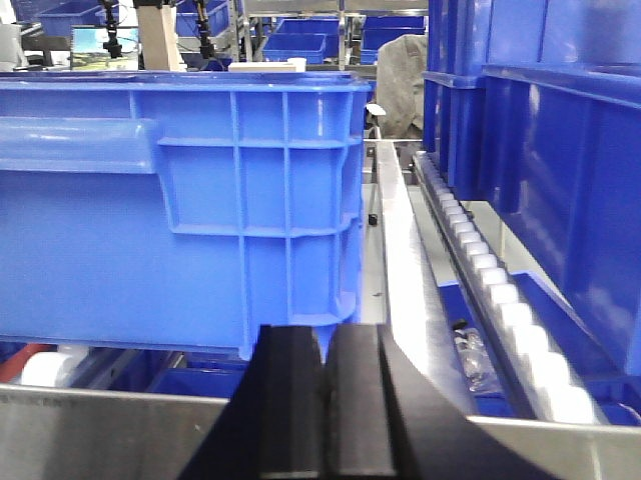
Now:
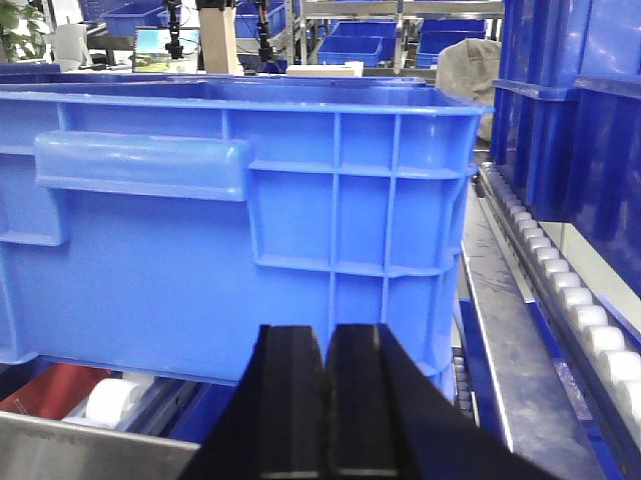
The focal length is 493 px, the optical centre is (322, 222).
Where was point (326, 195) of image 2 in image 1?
[231, 167]
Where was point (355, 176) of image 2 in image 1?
[254, 148]
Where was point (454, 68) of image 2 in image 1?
[393, 63]
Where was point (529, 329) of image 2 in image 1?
[429, 285]
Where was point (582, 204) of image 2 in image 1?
[493, 182]
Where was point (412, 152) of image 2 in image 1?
[302, 126]
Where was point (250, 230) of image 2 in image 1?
[164, 201]
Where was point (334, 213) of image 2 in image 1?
[238, 182]
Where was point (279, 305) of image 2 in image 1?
[197, 269]
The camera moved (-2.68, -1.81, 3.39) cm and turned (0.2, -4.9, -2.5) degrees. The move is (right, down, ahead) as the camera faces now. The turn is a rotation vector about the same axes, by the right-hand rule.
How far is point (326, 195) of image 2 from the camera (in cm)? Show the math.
Match in image 1: (231, 167)
Lens distortion: small
Without the rotation = (231, 167) rotated by (-0.2, 4.9, 2.5) degrees = (276, 166)
Parallax in x = 276 - 326 = -50 px
Pixels from centre = 276 - 322 = -46 px
Depth = (focal length * move right - pixels from centre * move ahead) / parallax = (493 * (-2.68) - (-46) * 3.39) / (-50) = (-1321.24 - (-155.94)) / (-50) = -1165.3 / (-50) = 23.3 cm
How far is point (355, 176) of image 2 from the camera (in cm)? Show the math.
Match in image 1: (254, 148)
Lens distortion: small
Without the rotation = (254, 148) rotated by (-0.2, 4.9, 2.5) degrees = (300, 148)
Parallax in x = 300 - 355 = -55 px
Pixels from centre = 300 - 322 = -22 px
Depth = (focal length * move right - pixels from centre * move ahead) / parallax = (493 * (-2.68) - (-22) * 3.39) / (-55) = (-1321.24 - (-74.58)) / (-55) = -1246.66 / (-55) = 22.7 cm
